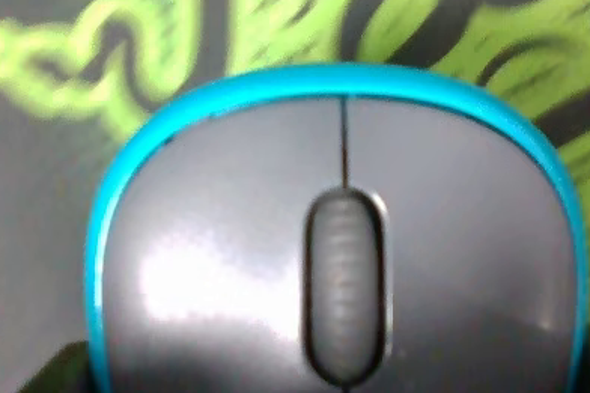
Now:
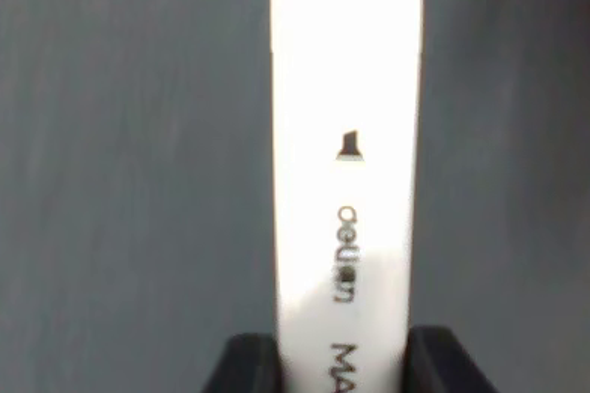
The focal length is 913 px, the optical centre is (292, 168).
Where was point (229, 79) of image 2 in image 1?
out of view
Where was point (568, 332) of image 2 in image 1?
out of view
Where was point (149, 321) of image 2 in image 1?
out of view
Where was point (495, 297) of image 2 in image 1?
out of view
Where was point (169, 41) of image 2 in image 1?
out of view
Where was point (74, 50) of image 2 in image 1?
out of view
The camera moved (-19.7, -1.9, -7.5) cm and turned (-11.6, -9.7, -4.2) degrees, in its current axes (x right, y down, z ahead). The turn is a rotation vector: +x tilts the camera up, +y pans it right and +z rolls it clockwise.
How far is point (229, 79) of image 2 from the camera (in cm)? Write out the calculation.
Same point in image 1: out of view, so can't triangulate
Depth by eye: about 26.7 cm
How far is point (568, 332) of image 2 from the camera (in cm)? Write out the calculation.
Same point in image 1: out of view, so can't triangulate
Depth by eye: about 29.0 cm
